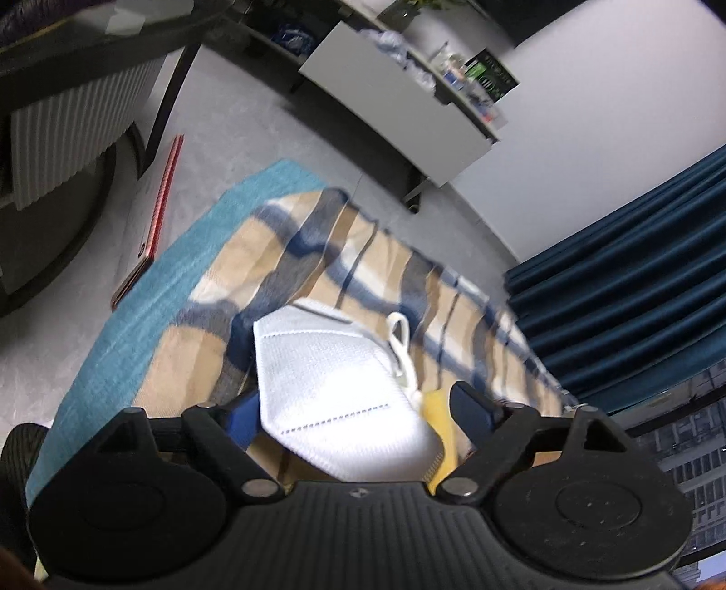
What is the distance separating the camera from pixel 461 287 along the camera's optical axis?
334 millimetres

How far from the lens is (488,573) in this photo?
1.47 inches

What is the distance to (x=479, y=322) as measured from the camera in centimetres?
34.5

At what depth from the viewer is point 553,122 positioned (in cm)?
108.1

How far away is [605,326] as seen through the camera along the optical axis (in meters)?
1.004

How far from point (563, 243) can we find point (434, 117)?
93.3 centimetres

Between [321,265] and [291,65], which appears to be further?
[291,65]

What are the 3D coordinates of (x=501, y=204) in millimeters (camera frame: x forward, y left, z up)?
(1461, -669, 506)

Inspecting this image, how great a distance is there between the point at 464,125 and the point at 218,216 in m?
0.885

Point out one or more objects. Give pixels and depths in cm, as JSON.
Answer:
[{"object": "plaid cloth", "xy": [291, 254], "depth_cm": 20.1}, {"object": "teal mat", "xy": [150, 308], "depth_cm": 13.9}, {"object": "folded white face mask", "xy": [336, 386], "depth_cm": 12.2}]

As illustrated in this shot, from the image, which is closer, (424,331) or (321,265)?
(321,265)

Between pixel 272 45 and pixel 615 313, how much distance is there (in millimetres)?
1486

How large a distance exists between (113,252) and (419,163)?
2.824ft

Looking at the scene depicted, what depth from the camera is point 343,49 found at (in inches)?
27.88

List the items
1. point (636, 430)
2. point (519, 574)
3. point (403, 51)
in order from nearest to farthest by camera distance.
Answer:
point (519, 574)
point (403, 51)
point (636, 430)

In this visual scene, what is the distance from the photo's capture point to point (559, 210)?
1.374m

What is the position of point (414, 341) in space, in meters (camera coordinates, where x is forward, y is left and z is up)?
(0.259, -0.041, -0.024)

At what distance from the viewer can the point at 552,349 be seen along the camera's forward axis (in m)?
1.151
